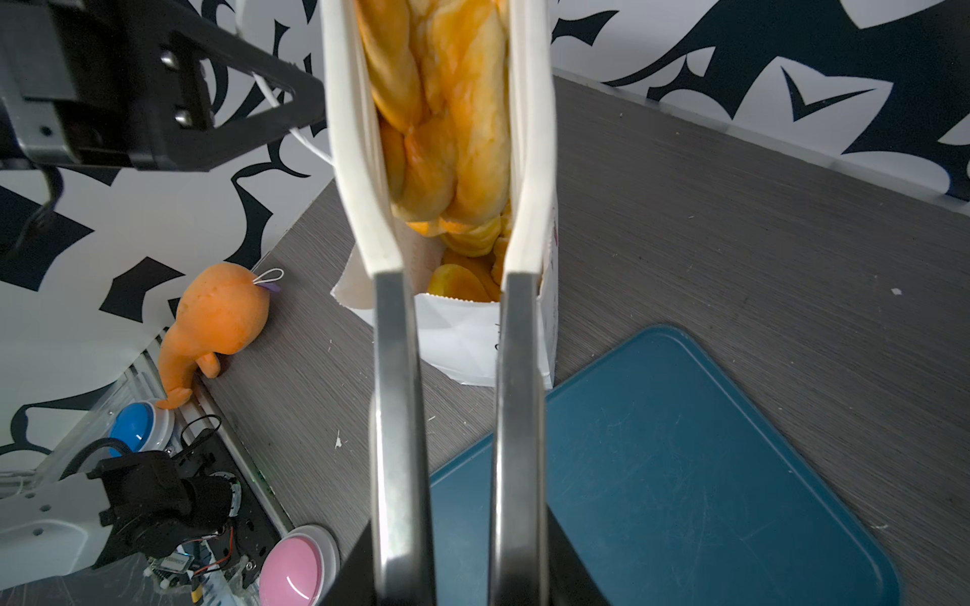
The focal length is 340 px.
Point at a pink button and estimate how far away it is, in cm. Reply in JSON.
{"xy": [291, 575], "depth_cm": 36.4}
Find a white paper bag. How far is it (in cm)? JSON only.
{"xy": [456, 324], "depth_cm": 20.1}
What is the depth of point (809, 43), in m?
0.343
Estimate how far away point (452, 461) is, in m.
0.381
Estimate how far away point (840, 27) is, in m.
0.322
